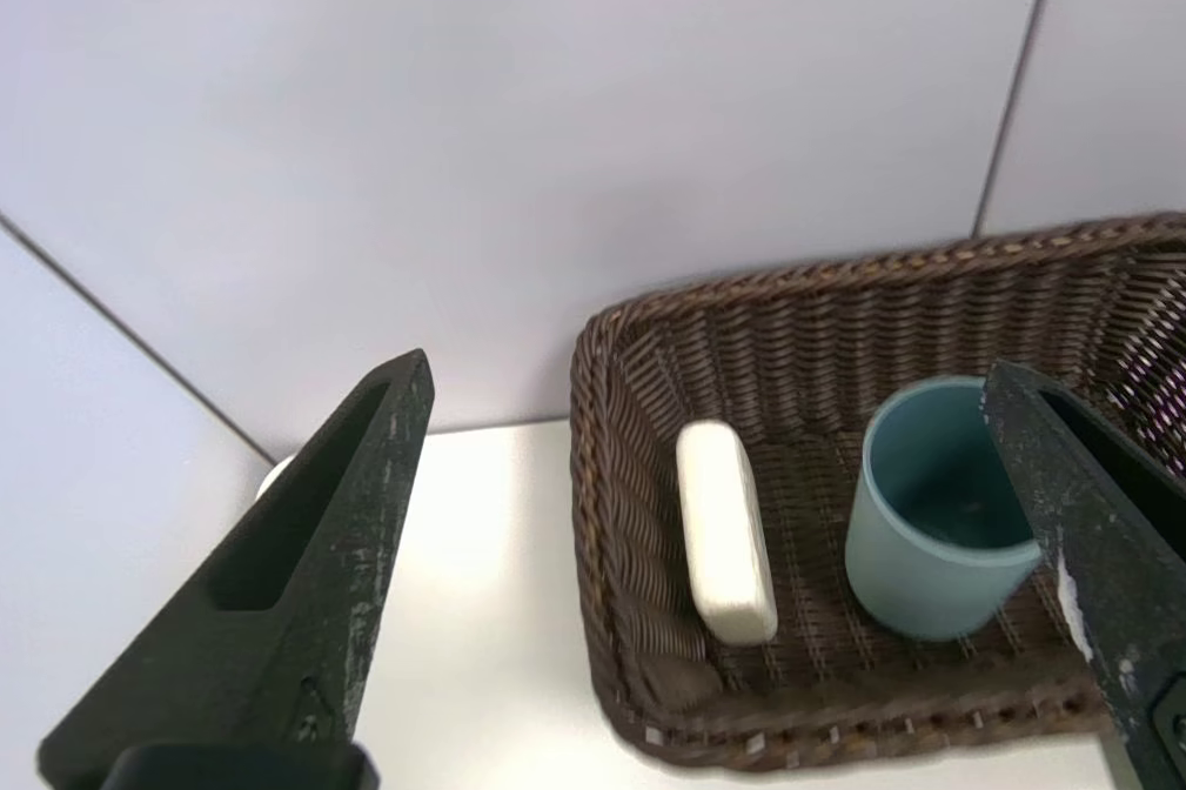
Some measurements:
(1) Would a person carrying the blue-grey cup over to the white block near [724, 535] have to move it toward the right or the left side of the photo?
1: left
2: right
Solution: 1
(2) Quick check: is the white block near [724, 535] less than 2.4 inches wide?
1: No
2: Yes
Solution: 2
